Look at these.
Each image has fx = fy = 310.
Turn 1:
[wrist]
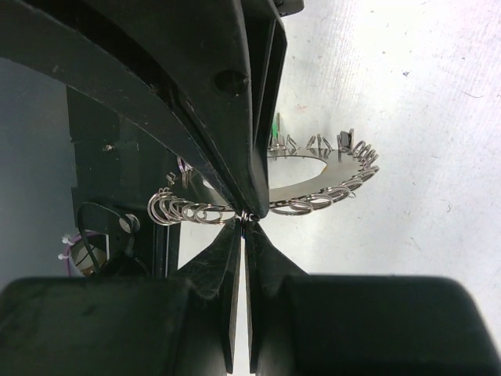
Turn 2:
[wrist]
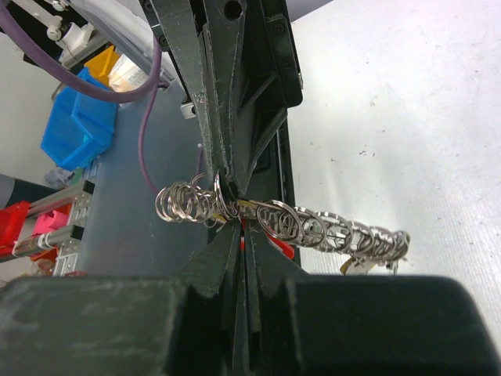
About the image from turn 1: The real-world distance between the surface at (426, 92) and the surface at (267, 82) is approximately 25.8 cm.
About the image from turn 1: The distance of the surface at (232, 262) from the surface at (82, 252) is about 45.1 cm.
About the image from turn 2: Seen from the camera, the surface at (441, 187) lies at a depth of 36.4 cm.
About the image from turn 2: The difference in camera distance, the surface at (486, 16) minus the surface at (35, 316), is 39.6 cm.
